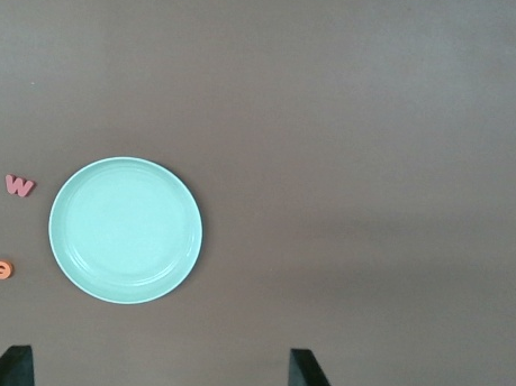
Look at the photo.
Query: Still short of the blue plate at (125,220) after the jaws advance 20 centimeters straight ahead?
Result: Yep.
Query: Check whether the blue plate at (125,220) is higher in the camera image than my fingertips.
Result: Yep.
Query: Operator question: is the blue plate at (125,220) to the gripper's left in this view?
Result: Yep.
